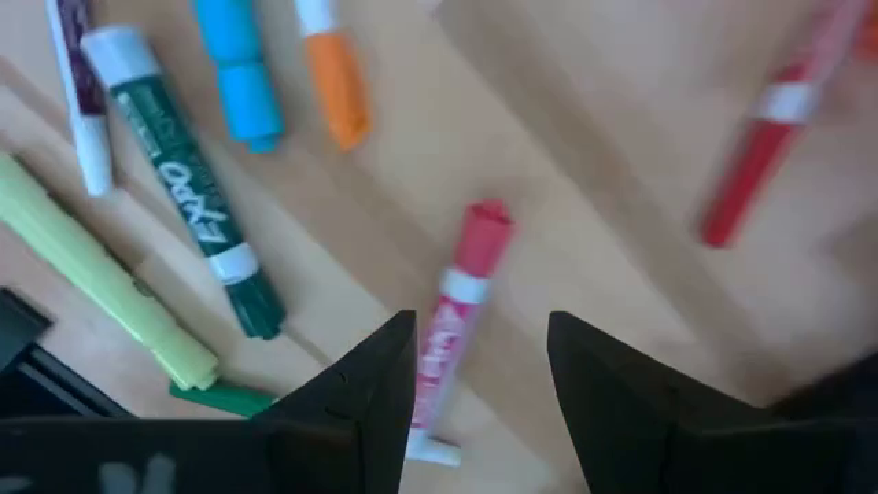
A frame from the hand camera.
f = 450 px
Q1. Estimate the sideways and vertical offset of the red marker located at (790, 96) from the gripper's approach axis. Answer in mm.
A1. right 102 millimetres, up 52 millimetres

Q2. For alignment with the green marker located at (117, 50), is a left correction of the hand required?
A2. yes

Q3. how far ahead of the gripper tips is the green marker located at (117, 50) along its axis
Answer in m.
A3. 0.057 metres

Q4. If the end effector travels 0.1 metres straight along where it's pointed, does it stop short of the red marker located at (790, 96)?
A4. no

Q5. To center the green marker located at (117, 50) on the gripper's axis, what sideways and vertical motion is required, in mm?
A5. left 113 millimetres, up 66 millimetres

